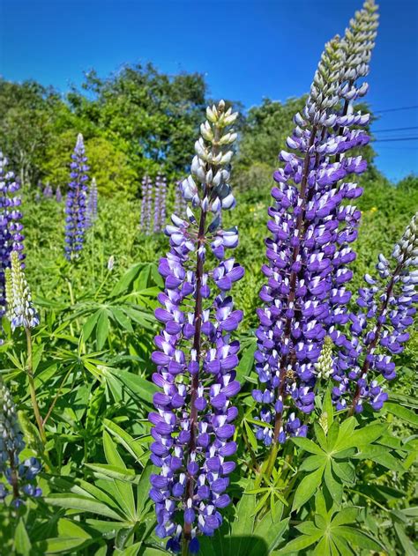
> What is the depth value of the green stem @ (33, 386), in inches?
29.6in.
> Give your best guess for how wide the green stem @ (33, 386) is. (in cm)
0.7cm.
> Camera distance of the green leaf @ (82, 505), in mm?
609mm.
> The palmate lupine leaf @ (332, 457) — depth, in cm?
68.5cm.
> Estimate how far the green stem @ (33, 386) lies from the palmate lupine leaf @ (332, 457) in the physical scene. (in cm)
37.6cm.
